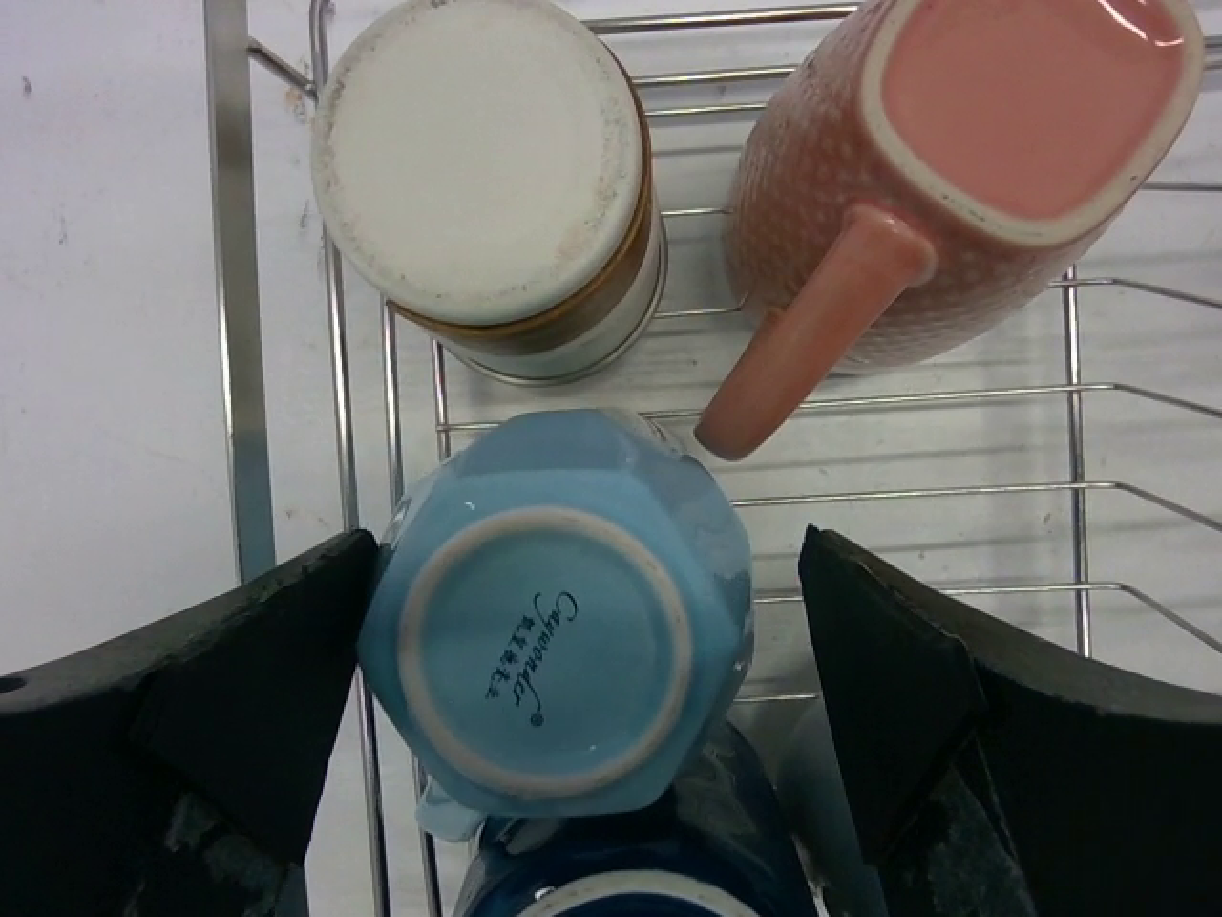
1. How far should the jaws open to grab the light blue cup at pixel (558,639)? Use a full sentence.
The real width of the light blue cup at pixel (558,639) is roughly 6.7 centimeters.
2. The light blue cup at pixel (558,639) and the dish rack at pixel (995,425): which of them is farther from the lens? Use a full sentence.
Of the two, the light blue cup at pixel (558,639) and the dish rack at pixel (995,425), the farther is the dish rack.
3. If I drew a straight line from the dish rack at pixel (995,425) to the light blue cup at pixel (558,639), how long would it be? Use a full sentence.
The Euclidean distance from the dish rack at pixel (995,425) to the light blue cup at pixel (558,639) measures 19.2 centimeters.
